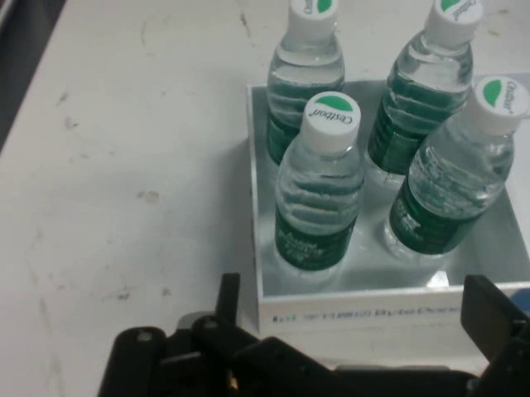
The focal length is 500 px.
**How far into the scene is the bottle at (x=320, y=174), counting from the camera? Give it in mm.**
313 millimetres

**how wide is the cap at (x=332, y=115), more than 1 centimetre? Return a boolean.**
True

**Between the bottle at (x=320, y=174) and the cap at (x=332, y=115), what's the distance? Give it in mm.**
41 millimetres

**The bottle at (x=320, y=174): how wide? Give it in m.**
0.06 metres

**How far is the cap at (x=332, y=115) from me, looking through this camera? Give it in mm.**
288 millimetres

